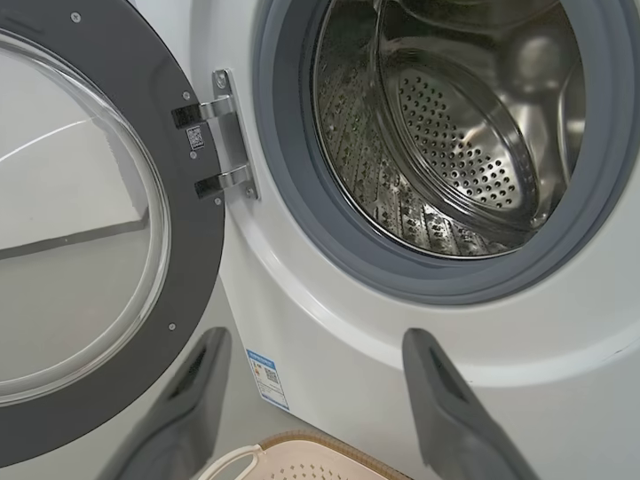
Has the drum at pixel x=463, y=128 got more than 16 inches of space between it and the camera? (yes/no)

yes

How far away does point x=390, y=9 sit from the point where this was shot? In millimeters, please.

626 millimeters

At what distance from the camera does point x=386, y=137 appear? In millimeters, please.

714 millimeters

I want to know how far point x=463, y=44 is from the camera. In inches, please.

24.0 inches

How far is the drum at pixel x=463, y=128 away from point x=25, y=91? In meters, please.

0.558 meters

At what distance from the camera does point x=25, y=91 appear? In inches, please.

13.6 inches

